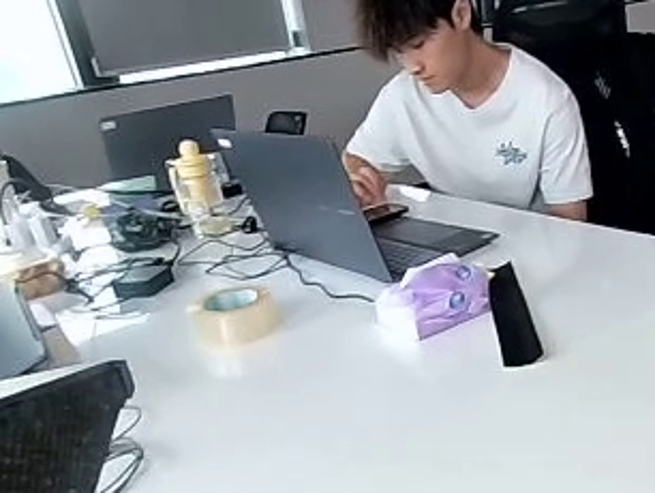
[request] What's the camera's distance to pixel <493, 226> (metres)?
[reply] Maybe 1.134 metres.
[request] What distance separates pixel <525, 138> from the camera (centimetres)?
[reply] 120.1 centimetres from the camera.
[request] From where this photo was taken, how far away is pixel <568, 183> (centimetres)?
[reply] Close to 119.7 centimetres.
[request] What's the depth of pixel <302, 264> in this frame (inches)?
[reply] Its depth is about 43.8 inches.
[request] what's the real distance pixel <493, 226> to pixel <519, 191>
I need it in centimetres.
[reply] My estimate is 14.6 centimetres.
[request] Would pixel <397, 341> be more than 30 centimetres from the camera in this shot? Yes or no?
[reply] yes
